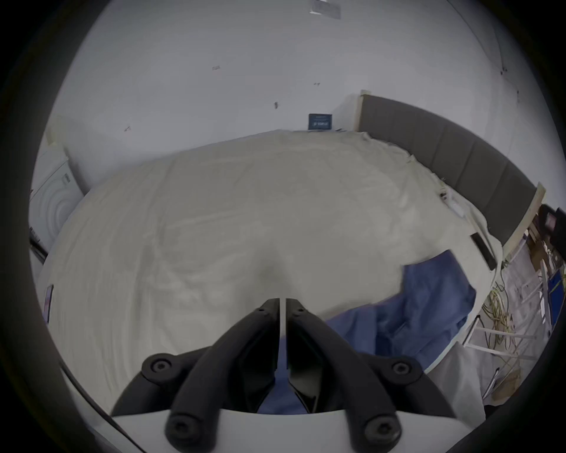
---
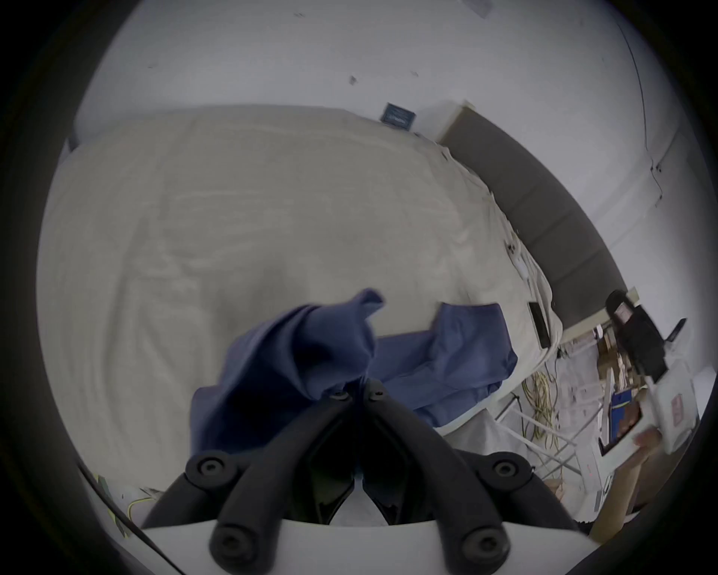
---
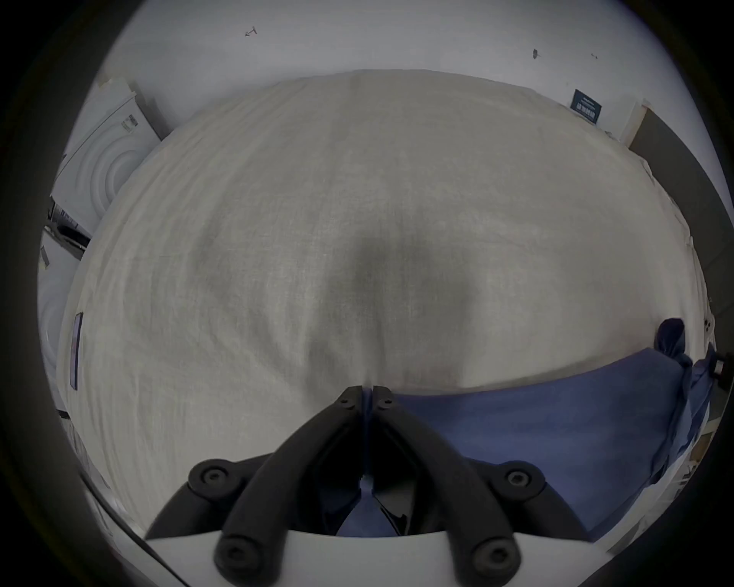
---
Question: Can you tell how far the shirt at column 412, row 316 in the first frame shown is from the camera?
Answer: About 18.8 centimetres.

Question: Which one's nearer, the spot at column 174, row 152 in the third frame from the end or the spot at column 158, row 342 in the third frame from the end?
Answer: The spot at column 158, row 342 in the third frame from the end.

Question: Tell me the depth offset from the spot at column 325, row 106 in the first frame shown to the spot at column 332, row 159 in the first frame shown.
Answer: About -32.3 centimetres.

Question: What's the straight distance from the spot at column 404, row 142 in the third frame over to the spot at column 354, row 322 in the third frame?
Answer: About 19.5 centimetres.

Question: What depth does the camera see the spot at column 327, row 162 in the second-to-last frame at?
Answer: About 45.8 centimetres.

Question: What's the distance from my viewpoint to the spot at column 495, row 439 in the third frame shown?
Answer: About 9.5 centimetres.

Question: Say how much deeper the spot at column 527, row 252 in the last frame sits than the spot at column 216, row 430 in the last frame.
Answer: About 3.2 centimetres.

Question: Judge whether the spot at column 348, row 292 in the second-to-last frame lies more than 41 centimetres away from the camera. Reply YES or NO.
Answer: NO.

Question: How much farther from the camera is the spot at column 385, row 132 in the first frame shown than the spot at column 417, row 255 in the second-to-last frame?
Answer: 34.0 centimetres.

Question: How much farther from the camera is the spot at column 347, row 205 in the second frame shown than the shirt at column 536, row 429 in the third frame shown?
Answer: 31.0 centimetres.

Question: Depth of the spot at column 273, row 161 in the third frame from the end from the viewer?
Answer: About 57.6 centimetres.

